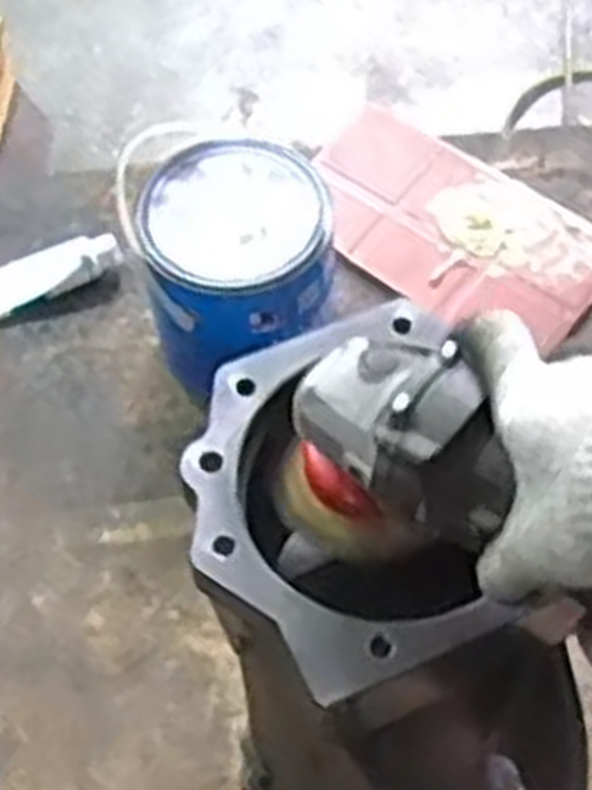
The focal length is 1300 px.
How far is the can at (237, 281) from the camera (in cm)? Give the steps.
Edges: (203, 125), (203, 405)
Physical size ≈ 22.4 cm
Size in pixels = 405 − 125 = 280 px
Distance = focal length × physical size ÷ size in pixels = 1300 × 22.4 ÷ 280 = 104.0 cm
